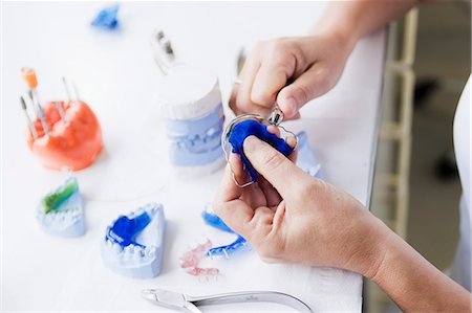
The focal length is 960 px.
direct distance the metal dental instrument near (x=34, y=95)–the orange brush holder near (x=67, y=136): 78 mm.
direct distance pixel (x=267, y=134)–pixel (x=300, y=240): 83 mm.
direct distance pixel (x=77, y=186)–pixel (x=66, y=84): 129 mm.
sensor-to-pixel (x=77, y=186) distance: 759 mm.
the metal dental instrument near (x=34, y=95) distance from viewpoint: 824 mm.
